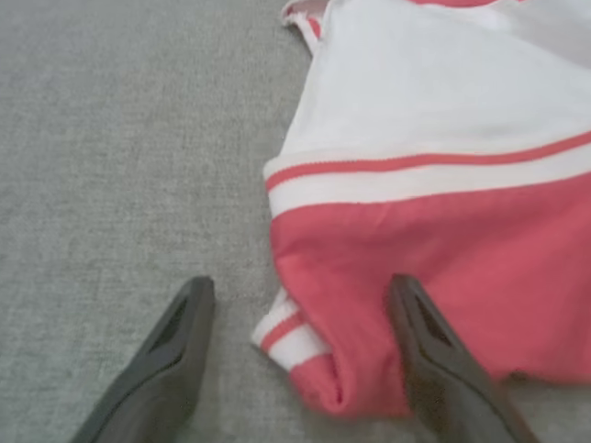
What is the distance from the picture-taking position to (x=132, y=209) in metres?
0.119

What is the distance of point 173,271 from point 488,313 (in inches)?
2.82

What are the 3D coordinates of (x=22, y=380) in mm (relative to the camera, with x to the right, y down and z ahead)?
(-55, 32, 88)

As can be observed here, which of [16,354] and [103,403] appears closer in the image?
[103,403]

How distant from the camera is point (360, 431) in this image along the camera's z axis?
0.083 metres

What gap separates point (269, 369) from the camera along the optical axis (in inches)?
3.59

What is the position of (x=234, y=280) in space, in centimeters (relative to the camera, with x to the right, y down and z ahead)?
(-1.4, 1.4, 10.5)

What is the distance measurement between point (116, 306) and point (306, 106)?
0.076m

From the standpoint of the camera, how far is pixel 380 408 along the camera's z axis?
0.084m

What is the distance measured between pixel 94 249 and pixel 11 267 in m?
0.019

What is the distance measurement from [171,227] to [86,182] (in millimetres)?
31

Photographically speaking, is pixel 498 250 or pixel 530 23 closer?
pixel 498 250

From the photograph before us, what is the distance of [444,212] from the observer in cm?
10.4

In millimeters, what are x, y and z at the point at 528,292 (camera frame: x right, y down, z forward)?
(51, 15, 96)

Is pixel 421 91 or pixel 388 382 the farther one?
pixel 421 91

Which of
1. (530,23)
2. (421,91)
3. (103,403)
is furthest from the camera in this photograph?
(530,23)

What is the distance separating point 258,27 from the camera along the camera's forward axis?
7.75 inches

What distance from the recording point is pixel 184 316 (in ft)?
0.290

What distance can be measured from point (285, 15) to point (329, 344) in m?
0.154

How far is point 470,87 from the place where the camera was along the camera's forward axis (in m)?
0.140

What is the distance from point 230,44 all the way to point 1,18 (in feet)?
0.366

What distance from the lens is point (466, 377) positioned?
0.073 meters

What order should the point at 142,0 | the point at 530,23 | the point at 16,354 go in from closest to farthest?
the point at 16,354 < the point at 530,23 < the point at 142,0
